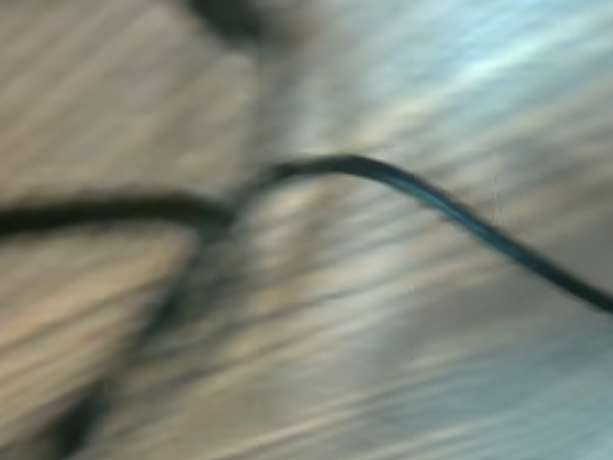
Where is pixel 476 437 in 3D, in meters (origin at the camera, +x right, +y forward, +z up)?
(0.050, 0.225, -0.061)

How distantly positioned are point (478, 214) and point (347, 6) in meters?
0.067

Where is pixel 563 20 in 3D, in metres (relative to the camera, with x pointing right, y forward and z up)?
(0.067, 0.200, 0.055)

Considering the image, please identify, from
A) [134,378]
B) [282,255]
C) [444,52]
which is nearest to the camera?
[444,52]

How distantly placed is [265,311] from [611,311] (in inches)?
3.99

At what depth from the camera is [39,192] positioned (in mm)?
259

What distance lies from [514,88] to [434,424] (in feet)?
0.327

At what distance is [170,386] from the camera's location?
255 millimetres

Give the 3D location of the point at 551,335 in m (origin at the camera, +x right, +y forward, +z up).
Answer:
(0.069, 0.213, -0.030)

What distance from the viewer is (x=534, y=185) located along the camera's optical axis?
8.22 inches

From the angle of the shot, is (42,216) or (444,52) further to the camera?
(42,216)

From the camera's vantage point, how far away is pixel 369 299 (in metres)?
0.229

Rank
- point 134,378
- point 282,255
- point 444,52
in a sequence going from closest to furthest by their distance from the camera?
point 444,52
point 282,255
point 134,378

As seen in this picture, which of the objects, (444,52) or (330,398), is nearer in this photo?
(444,52)

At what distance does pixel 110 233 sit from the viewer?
9.96 inches

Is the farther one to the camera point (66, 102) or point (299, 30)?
point (66, 102)

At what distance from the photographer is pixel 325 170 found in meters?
0.227

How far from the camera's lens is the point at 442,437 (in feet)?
0.749

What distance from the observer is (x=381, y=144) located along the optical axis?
22.1 cm

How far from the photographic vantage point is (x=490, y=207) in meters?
0.213

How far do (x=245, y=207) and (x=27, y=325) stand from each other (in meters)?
0.088

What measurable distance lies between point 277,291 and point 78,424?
86 mm

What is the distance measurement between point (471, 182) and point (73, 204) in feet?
0.407
